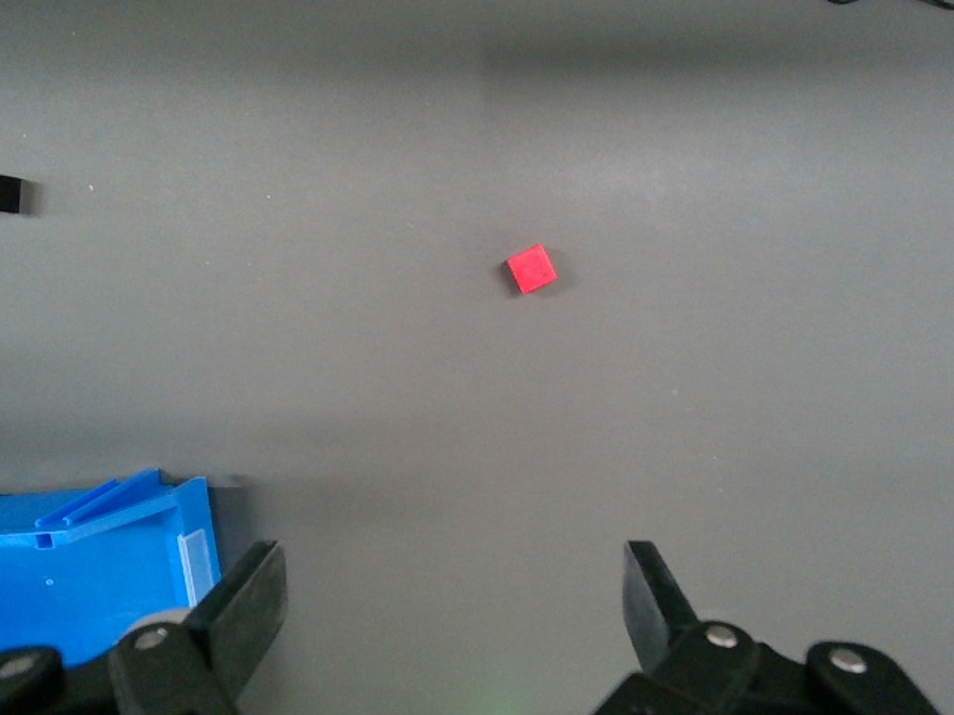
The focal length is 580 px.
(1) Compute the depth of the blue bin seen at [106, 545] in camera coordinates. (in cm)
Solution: Around 62.8 centimeters.
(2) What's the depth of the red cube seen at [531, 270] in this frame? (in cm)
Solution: 54.2 centimeters.
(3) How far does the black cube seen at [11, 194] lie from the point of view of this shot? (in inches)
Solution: Depth: 22.3 inches.
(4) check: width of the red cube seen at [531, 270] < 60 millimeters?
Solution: Yes
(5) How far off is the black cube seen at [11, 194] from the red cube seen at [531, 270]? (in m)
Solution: That's roughly 0.520 meters.
